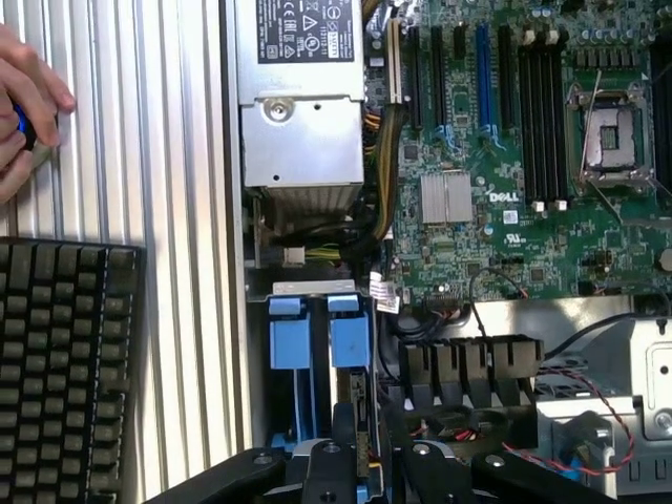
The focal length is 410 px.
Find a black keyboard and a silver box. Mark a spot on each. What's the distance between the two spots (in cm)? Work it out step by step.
Black keyboard: at (70, 296), depth: about 33.5 cm
Silver box: at (299, 107), depth: about 21.4 cm
Difference across the image: about 22.7 cm
Depth difference = 33.5 - 21.4 = 12.1 cm
Total distance = sqrt(difference across the image^2 + depth difference^2) = sqrt(22.7^2 + 12.1^2) = 25.7 cm
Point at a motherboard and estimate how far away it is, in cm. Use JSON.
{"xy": [536, 151], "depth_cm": 36.1}
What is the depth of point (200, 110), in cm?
37.8
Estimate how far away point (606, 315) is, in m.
0.38
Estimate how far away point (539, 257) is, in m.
0.36
